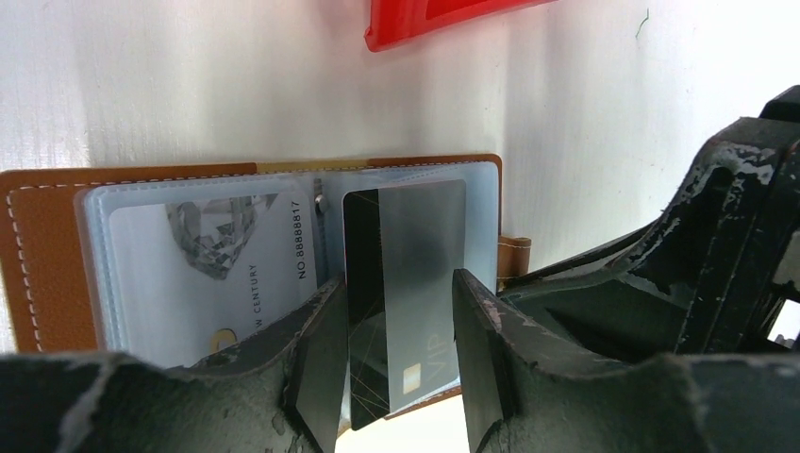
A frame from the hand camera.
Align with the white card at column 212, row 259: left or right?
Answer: Looks like left.
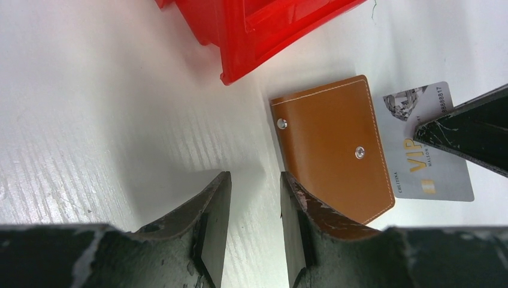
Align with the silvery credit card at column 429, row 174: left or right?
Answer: Looks like right.
